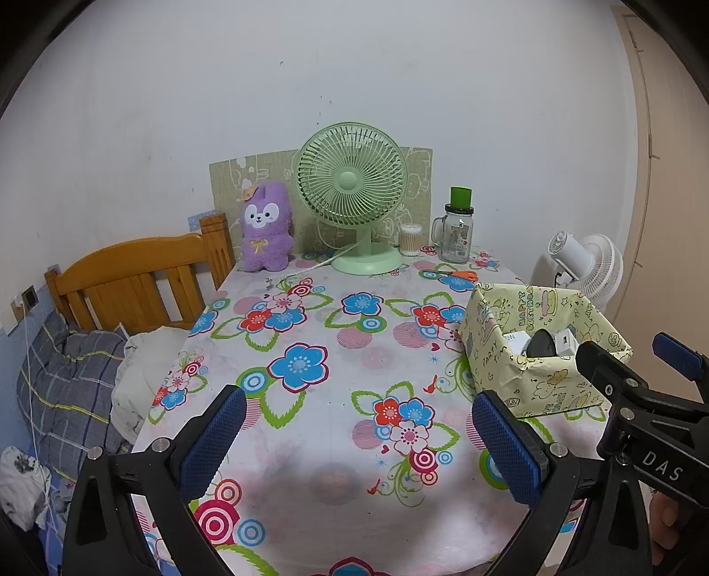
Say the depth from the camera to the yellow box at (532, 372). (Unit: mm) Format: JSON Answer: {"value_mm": 212}
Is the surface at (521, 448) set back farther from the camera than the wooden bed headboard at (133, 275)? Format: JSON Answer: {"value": false}
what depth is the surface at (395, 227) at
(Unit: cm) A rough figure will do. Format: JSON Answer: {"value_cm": 73}
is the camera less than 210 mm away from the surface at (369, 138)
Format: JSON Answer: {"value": false}
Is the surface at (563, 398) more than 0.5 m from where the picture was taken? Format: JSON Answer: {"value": false}
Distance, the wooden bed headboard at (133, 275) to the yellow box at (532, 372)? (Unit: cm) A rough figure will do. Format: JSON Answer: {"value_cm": 100}
